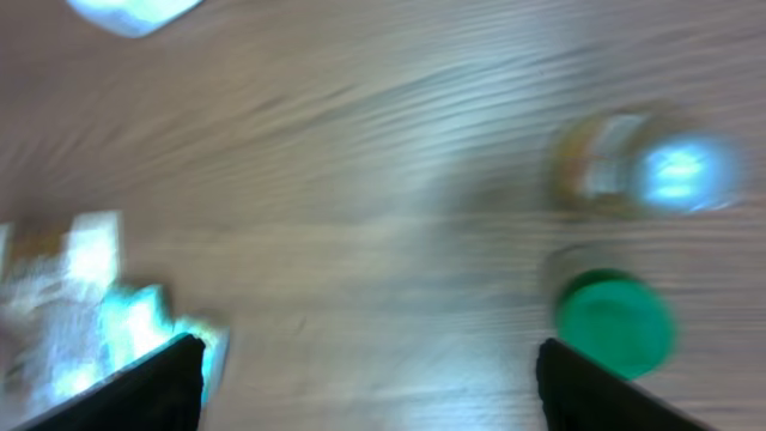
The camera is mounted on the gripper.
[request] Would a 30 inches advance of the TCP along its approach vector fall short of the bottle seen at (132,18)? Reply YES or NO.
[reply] NO
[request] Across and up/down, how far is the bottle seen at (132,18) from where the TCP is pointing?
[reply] left 9.4 inches; up 3.5 inches
